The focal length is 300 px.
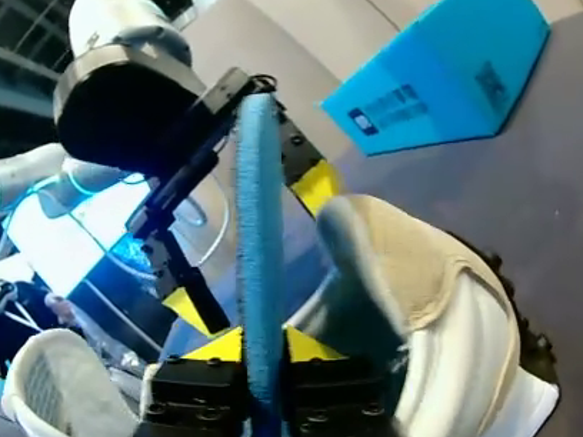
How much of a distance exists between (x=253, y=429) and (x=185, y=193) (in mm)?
144

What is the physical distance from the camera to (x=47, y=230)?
134.3cm

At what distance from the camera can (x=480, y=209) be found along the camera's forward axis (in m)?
0.211

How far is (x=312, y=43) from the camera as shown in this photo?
1578mm

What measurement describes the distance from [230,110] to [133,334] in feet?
6.782

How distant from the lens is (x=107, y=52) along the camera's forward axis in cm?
11.3

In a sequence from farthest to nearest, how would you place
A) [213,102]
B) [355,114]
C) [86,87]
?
[355,114] > [213,102] > [86,87]

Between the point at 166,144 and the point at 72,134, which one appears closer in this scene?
the point at 72,134

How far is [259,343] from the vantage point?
3.20 inches

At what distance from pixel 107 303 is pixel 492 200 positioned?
6.365ft

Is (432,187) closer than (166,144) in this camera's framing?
No

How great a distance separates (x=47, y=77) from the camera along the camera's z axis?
135.69 inches

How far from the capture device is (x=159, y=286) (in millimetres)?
167

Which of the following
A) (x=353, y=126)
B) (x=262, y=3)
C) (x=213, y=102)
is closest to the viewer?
(x=213, y=102)

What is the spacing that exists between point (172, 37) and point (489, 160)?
0.300 meters

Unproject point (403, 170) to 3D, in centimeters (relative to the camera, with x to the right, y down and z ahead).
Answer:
(15.6, -6.6, 39.5)

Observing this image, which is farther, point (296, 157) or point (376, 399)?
point (296, 157)

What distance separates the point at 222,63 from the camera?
1.622m

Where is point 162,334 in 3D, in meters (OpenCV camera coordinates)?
(-0.868, 0.799, 1.808)

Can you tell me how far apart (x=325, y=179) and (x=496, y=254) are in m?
0.132

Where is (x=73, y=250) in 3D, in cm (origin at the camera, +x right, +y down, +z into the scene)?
(-125.8, 18.9, 141.1)

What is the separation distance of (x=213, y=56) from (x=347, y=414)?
192.4 cm

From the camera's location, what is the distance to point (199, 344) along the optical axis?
47.8 centimetres
